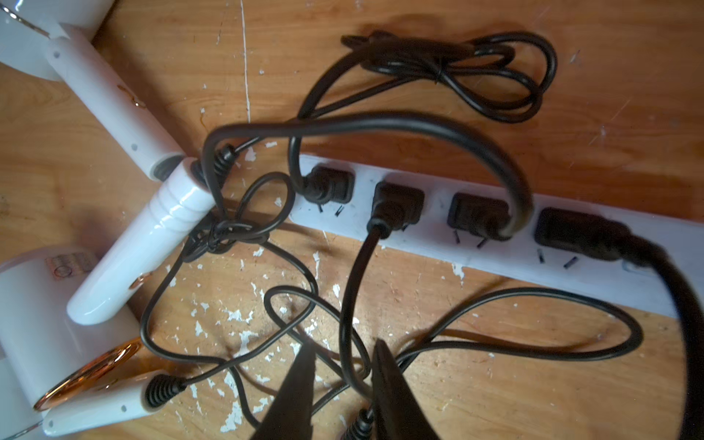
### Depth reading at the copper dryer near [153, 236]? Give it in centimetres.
18.0

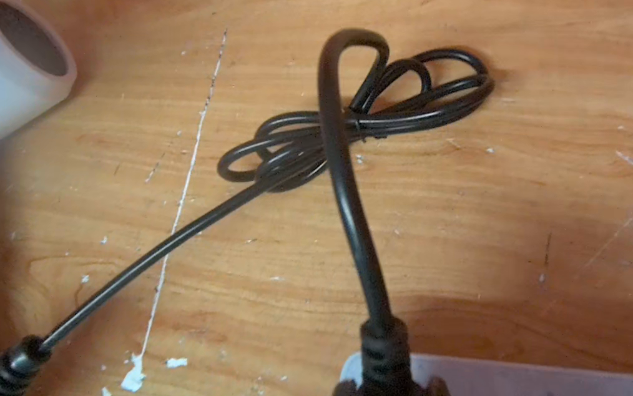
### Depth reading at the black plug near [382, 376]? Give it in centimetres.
9.2

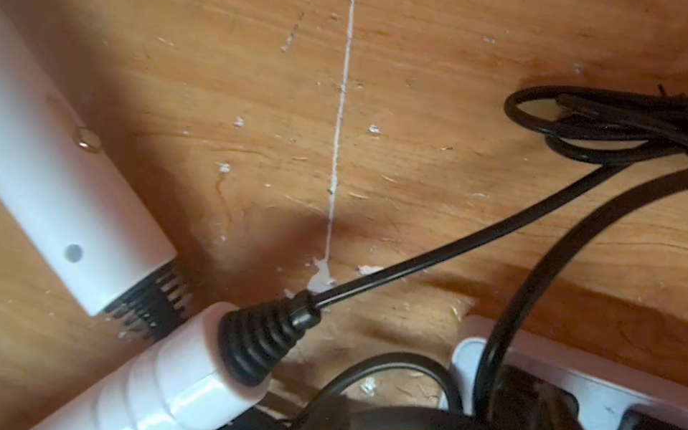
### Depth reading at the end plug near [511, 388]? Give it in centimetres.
16.6

